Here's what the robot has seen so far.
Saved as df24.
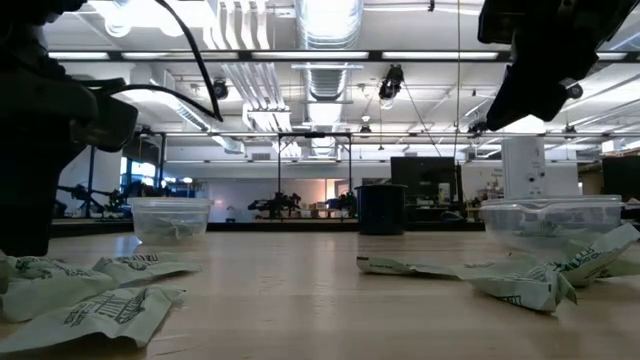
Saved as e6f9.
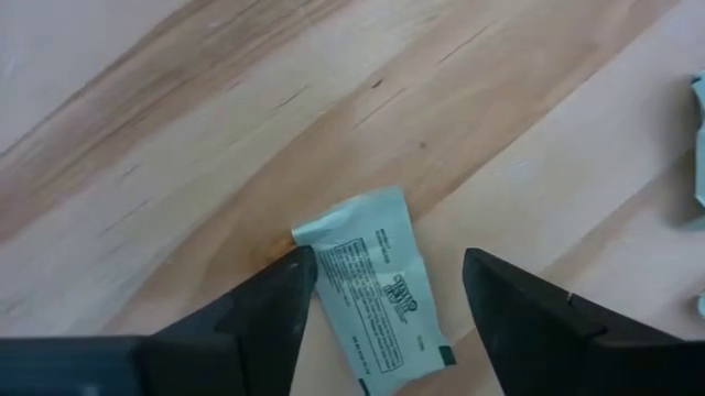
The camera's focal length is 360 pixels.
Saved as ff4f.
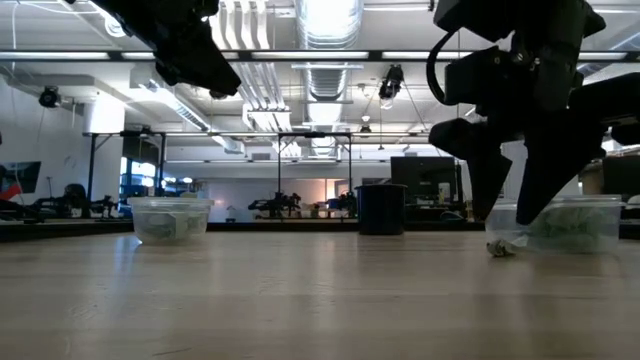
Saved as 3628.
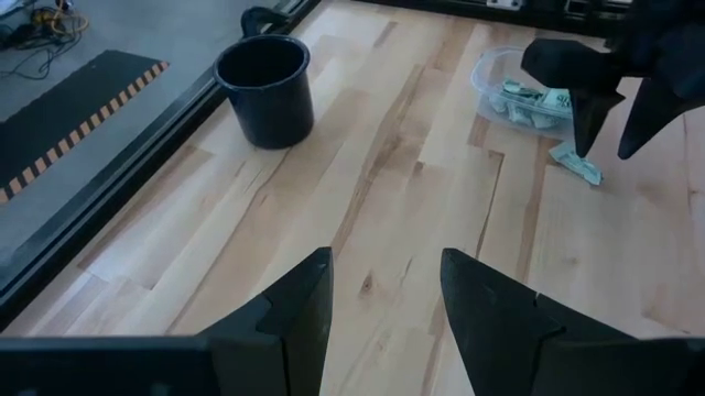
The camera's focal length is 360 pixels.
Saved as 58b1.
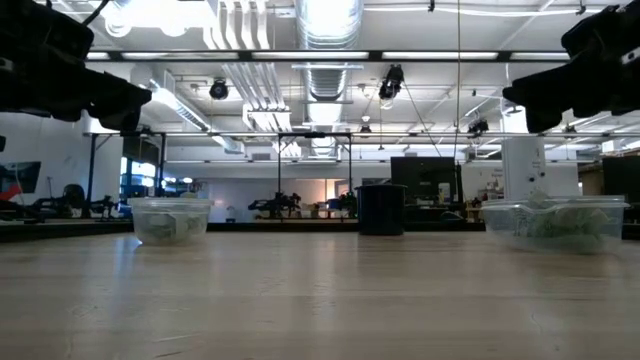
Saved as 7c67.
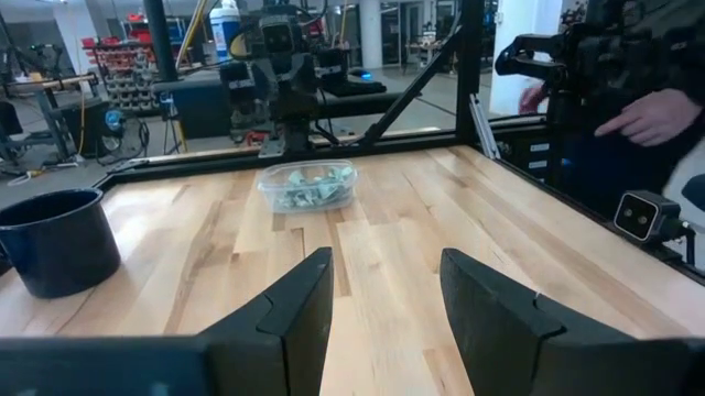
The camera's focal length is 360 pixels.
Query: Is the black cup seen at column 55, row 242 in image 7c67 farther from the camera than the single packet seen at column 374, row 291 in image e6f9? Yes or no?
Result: yes
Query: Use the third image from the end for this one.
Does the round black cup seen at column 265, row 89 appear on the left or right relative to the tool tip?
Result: left
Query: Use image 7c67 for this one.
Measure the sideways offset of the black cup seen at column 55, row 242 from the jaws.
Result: left 319 millimeters
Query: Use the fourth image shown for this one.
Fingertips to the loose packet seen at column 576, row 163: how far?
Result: 351 millimeters
